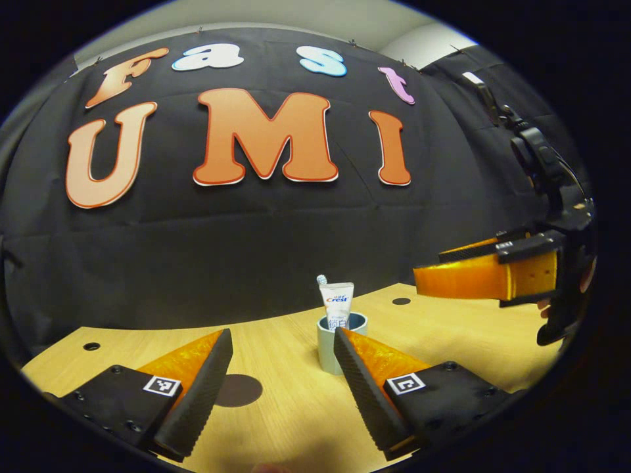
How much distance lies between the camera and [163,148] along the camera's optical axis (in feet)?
1.19

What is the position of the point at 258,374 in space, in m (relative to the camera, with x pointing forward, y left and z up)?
(0.290, 0.089, -0.281)

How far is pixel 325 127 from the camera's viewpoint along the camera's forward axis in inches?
21.40

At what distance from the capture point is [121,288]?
1.132 feet

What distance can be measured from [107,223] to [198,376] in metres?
0.52

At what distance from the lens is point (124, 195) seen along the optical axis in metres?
0.33

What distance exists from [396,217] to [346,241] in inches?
9.34

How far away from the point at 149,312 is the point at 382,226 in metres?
0.76

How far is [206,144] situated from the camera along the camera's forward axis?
40.9 cm

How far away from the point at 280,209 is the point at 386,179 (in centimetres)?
39.7

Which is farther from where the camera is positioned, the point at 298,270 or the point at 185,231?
the point at 298,270

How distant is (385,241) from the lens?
0.70 meters

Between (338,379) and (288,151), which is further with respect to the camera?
(288,151)

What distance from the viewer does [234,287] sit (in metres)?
0.50

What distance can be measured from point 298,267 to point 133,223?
45.3cm

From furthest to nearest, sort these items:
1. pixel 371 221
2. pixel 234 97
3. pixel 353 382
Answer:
pixel 371 221
pixel 234 97
pixel 353 382

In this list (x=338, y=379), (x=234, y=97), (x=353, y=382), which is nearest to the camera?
(x=353, y=382)

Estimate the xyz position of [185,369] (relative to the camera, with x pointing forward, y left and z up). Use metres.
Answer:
(0.069, 0.062, -0.077)

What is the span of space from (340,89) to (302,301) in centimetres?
80.2

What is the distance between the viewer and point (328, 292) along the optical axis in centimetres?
30.5

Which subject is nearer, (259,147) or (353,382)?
(353,382)

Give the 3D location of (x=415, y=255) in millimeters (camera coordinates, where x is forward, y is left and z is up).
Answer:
(791, -411, -83)

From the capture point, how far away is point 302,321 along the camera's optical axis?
52.6 cm
